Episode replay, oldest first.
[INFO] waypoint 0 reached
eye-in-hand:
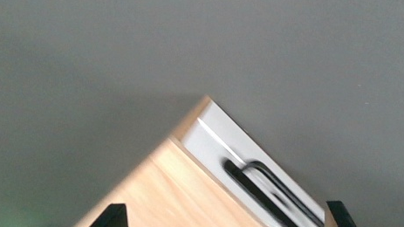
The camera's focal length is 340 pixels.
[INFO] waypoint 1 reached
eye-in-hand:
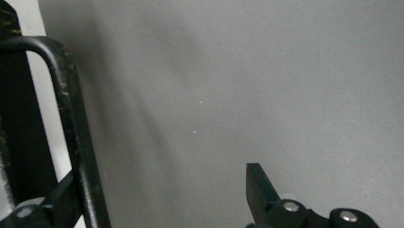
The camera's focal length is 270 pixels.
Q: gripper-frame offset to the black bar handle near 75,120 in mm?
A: left 44; up 46; back 31
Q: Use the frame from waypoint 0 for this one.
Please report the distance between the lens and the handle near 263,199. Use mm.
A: 408
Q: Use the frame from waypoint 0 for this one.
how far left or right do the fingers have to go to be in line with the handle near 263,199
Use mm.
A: right 27
